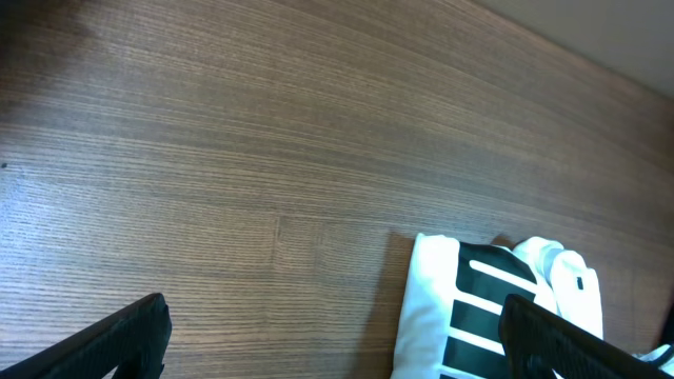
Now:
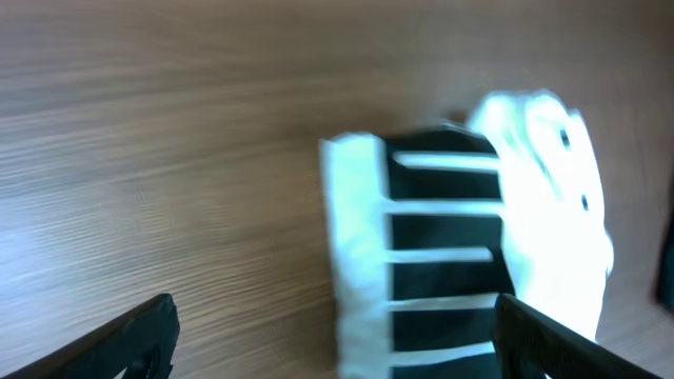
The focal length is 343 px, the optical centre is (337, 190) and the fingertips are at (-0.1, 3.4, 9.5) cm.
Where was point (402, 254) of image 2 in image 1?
[459, 332]
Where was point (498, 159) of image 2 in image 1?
[535, 283]
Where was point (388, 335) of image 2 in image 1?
out of view
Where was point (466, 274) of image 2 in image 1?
[498, 362]
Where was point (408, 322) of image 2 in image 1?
out of view
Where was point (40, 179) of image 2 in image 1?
[230, 197]
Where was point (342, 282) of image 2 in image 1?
[406, 340]
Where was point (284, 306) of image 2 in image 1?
[355, 345]
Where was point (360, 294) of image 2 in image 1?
[422, 353]
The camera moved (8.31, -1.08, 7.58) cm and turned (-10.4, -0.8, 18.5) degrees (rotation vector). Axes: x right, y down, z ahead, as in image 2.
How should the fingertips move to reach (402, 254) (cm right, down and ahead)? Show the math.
Match in image 1: (459, 332)
Lens distortion: small
Corrected for the turn = (459, 332) rotated by (10.4, 0.8, -18.5) degrees = (486, 221)
Shift in x = 486 - 402 = 84 px
Pixels from centre = 486 - 337 = 149 px
Depth = (focal length * move right - pixels from centre * move ahead) / shift = (343 * 8.31 - 149 * 7.58) / 84 = (2850.33 - 1129.42) / 84 = 1720.91 / 84 = 20.5 cm
Right of the camera = (x - centre x) * depth / focal length = (402 - 337) * 20.5 / 343 = 3.9 cm
Down from the camera = (y - centre y) * depth / focal length = (254 - 190) * 20.5 / 343 = 3.8 cm
From the fingertips = (right, down, depth) - fingertips = (3.9, 3.8, 20.5) - (-0.1, 3.4, 9.5) = (4.0, 0.4, 11.0) cm
Between the fingers? no
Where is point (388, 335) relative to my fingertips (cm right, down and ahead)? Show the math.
Match in image 1: out of view, so can't triangulate
Depth ≈ 19.6 cm
Right of the camera = (x - centre x) * depth / focal length = (388 - 337) * 19.6 / 343 = 2.9 cm
Down from the camera = (y - centre y) * depth / focal length = (335 - 190) * 19.6 / 343 = 8.3 cm
From the fingertips = (right, down, depth) - fingertips = (2.9, 8.3, 19.6) - (-0.1, 3.4, 9.5) = (3.0, 4.9, 10.1) cm
Between the fingers? no
